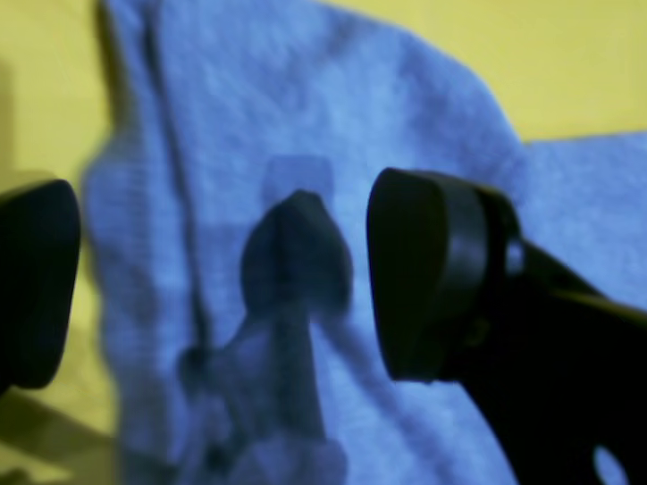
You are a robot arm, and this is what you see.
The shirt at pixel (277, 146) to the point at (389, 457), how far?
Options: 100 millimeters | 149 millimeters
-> 100 millimeters
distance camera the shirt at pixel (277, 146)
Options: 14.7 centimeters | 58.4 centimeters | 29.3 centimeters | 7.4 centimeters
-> 14.7 centimeters
